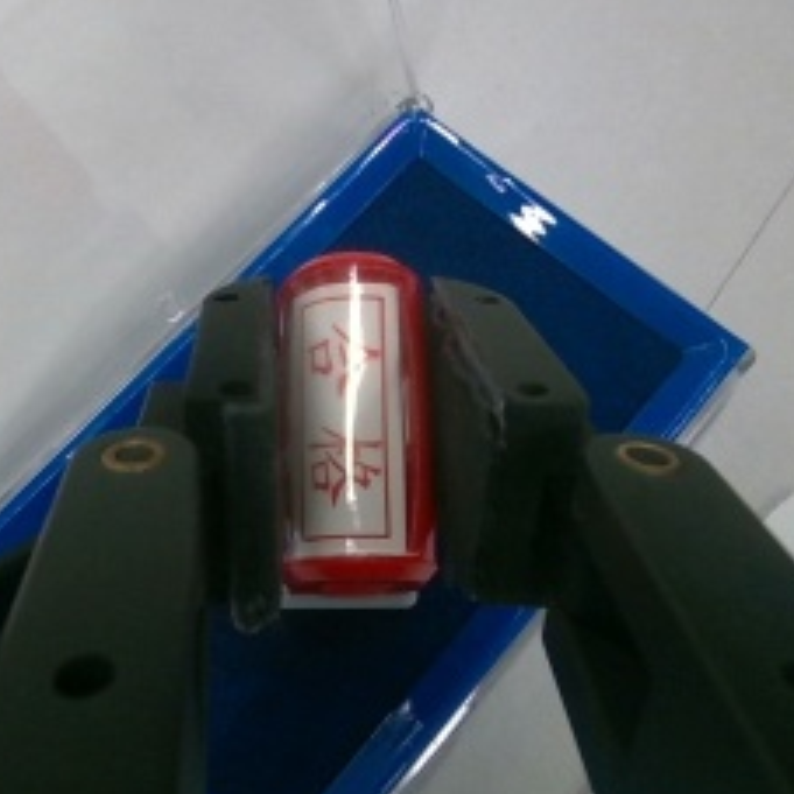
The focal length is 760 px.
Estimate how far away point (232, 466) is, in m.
0.09
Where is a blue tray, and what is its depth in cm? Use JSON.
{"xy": [341, 690], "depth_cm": 12.8}
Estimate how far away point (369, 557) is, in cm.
10.0
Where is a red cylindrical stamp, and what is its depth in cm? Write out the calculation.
Pixel: (351, 320)
Endpoints: (355, 253), (360, 596)
Span in the image = √((360 - 355)² + (596 - 253)²) = 343 px
Actual span ≈ 4.8 cm
Depth = focal length · actual span / span in the image = 760 · 4.8 / 343 = 10.6 cm
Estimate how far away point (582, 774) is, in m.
0.14
